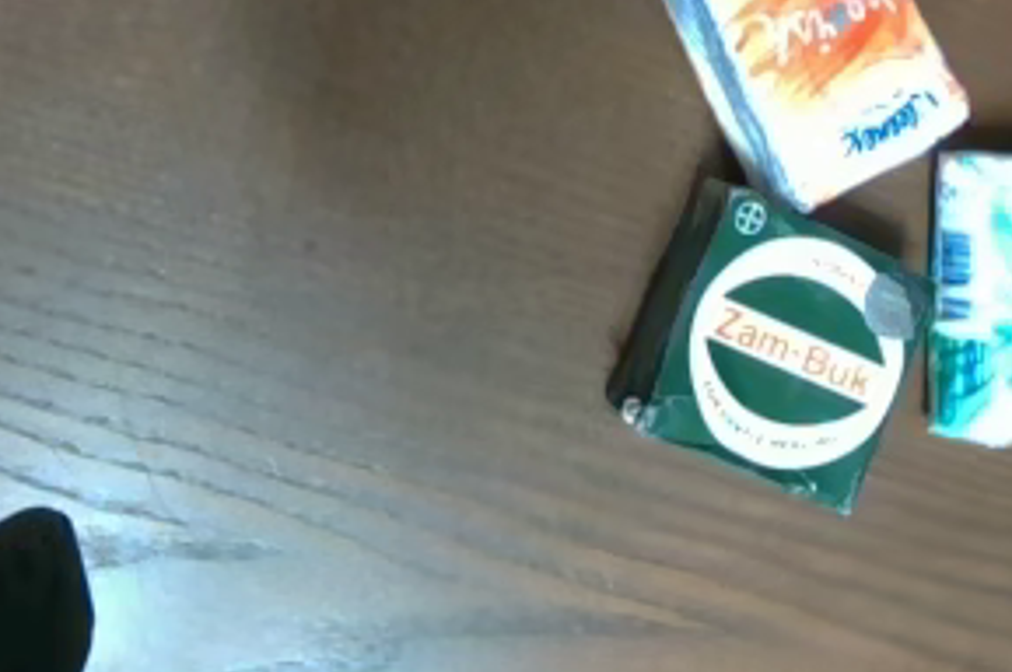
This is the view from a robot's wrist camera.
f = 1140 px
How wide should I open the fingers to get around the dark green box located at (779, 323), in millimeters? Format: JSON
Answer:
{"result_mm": 66}
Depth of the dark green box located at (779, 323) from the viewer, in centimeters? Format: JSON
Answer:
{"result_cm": 27.3}
